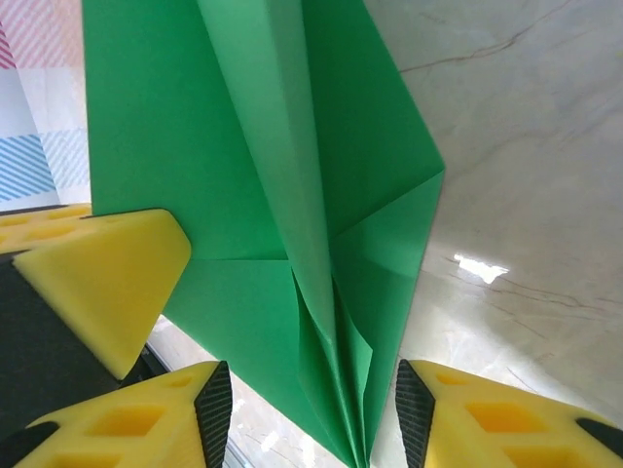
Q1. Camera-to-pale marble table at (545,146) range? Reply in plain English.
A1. It's roughly 3.0 inches from the lens.

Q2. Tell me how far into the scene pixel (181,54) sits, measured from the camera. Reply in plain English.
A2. About 3.6 inches.

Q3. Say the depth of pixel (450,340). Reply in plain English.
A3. I'd say 4.3 inches.

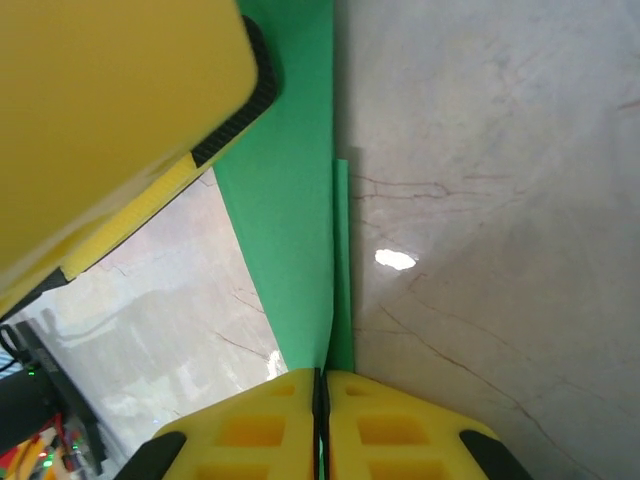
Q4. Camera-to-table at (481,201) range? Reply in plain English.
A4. It's roughly 2.3 inches from the lens.

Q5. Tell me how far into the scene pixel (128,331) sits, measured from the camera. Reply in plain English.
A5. About 7.4 inches.

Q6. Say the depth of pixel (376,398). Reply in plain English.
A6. I'd say 2.9 inches.

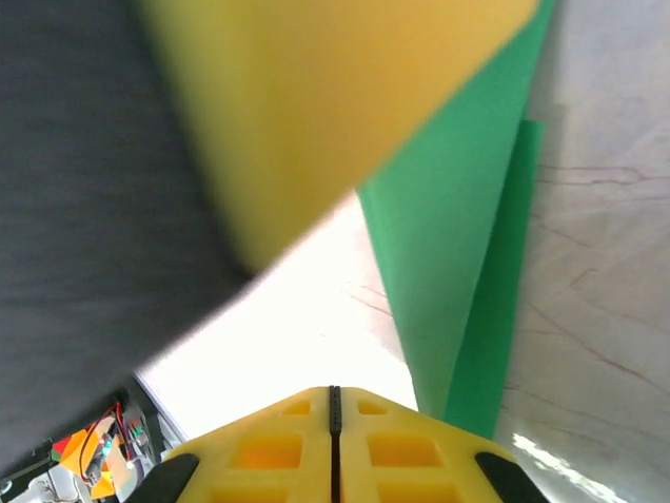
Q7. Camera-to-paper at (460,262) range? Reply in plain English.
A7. It's roughly 3.1 inches from the lens.

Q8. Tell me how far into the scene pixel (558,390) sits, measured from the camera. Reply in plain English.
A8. About 2.9 inches.

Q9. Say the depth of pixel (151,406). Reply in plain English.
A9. I'd say 13.3 inches.

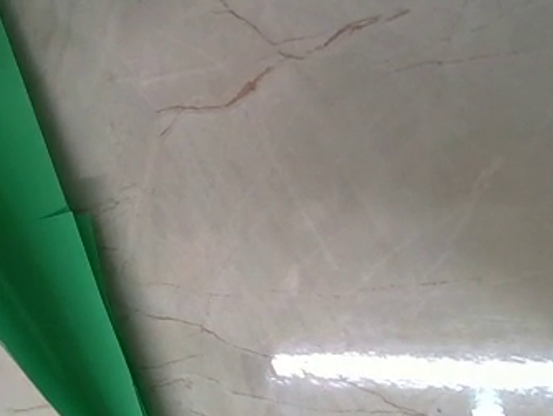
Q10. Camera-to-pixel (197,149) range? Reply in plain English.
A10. It's roughly 5.5 inches from the lens.

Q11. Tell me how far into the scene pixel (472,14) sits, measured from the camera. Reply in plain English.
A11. About 4.2 inches.

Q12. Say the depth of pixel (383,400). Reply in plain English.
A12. I'd say 5.2 inches.

